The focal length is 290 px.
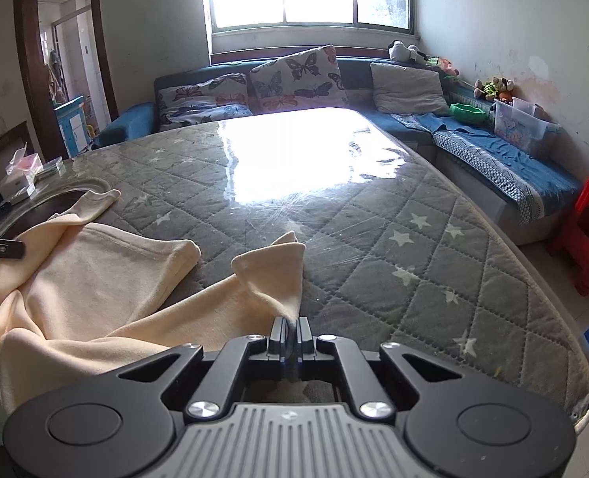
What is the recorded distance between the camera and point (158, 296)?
0.190 meters

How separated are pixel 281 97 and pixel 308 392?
1.929 metres

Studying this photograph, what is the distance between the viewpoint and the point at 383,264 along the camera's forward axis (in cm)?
22.9

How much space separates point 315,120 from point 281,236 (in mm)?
384

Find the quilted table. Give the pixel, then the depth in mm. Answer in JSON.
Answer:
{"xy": [368, 256], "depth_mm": 237}

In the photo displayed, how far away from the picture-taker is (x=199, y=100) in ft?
5.508

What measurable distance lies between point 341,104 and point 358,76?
0.311 m

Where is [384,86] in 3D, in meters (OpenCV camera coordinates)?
(0.658, -1.122, 1.873)

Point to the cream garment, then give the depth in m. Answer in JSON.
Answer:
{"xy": [104, 279], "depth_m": 0.221}

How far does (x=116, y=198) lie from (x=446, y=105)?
2.199m

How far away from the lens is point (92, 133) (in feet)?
10.424

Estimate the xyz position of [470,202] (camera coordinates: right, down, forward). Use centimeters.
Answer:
(21.1, -4.6, 30.5)

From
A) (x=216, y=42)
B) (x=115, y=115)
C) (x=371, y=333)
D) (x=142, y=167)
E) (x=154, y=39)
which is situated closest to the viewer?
(x=371, y=333)

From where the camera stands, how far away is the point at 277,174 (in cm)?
36.1

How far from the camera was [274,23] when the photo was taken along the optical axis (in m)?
2.234

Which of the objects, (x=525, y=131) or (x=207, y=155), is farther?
(x=525, y=131)

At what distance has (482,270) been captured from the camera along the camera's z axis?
0.216 m

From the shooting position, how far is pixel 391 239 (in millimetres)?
253
